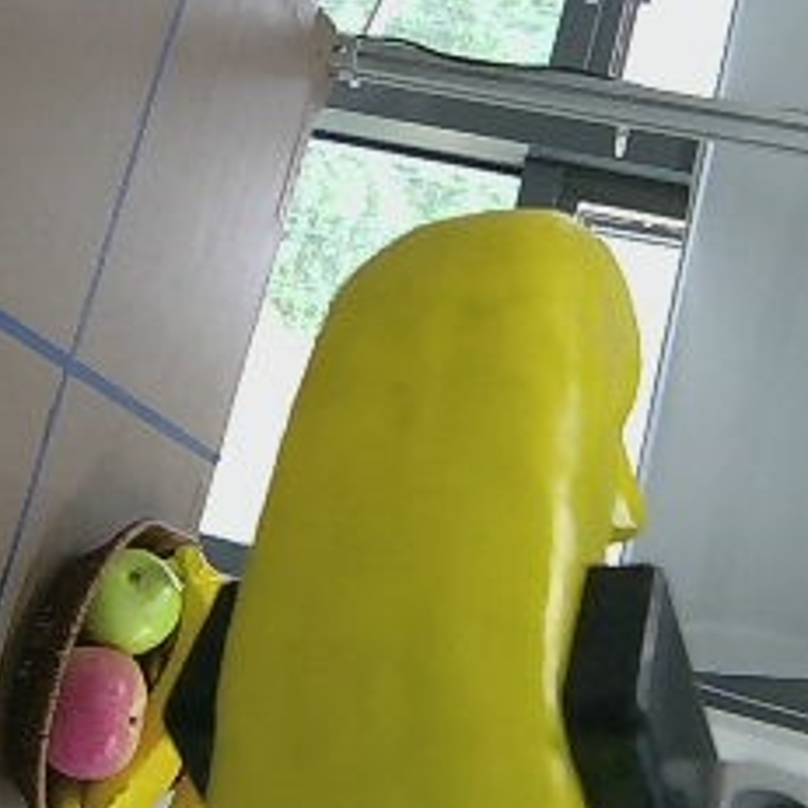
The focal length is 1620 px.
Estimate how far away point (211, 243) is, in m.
1.266
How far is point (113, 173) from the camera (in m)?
1.050
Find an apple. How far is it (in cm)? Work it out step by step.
Location: (141, 592)
Edge pixels: (121, 650), (153, 554)
Size in pixels = sqrt((153 - 121)**2 + (650 - 554)**2) = 101 px
Actual size ~ 6.8 cm
Depth = focal length * actual size / size in pixels = 1620 * 6.8 / 101 = 109.1 cm
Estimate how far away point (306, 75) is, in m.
1.427
